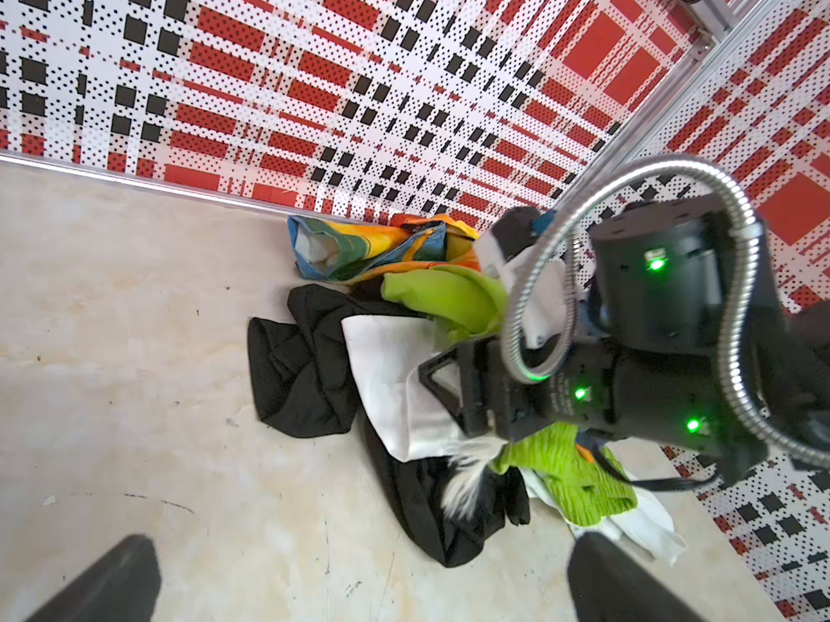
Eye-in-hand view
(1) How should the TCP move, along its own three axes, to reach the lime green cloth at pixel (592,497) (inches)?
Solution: right by 9.2, down by 10.3, forward by 9.7
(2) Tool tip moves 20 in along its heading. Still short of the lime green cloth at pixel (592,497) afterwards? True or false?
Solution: False.
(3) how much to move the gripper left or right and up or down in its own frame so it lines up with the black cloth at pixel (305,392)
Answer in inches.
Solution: left by 1.9, down by 6.0
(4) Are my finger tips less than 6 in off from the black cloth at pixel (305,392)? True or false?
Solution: False.
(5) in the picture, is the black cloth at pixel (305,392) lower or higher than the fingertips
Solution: Higher.
